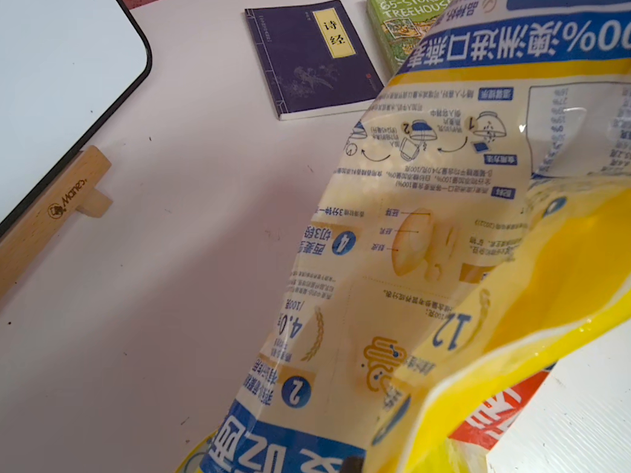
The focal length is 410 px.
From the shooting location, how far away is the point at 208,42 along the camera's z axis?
52.0 cm

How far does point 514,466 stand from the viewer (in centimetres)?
29.1

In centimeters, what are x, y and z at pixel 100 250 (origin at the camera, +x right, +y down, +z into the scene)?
(-17.5, 1.1, 36.6)

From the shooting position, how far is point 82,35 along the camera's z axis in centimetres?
35.5

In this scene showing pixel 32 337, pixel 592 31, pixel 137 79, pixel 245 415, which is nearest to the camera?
pixel 592 31

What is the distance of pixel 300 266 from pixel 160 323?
199 mm

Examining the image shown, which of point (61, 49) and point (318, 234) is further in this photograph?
point (61, 49)

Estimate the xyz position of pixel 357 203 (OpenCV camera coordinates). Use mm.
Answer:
(20, -14, 182)

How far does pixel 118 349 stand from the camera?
0.325 metres

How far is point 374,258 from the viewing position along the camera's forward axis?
164 mm

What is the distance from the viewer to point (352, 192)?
0.614 ft

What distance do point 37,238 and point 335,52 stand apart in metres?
0.368

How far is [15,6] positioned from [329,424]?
0.346 metres

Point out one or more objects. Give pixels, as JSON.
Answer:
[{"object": "bag", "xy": [483, 261]}]

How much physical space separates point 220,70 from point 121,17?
0.412 ft

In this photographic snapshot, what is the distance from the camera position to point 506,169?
0.469 ft

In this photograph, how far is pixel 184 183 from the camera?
1.339 ft

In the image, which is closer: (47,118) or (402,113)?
(402,113)
